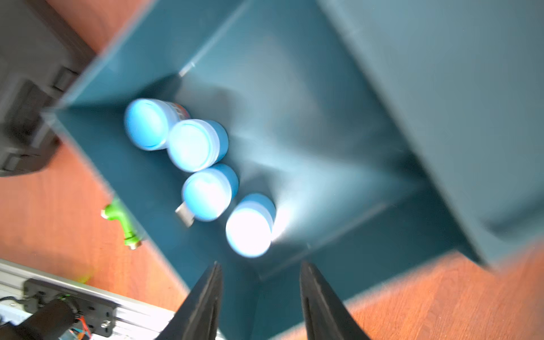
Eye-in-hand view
### Depth of the spot at (229, 21) from the viewer in mm? No need to be exact. Return JSON.
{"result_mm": 173}

### What's the range from the camera to the spot at (58, 208) in mm? No need to be exact. Return JSON.
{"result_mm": 360}

### The spot at (225, 186): less than 100 millimetres from camera? Return JSON.
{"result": false}

### Could you check which is nearer to the camera, the spot at (55, 228) or the spot at (130, 48)? Return JSON.
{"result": "spot at (130, 48)"}

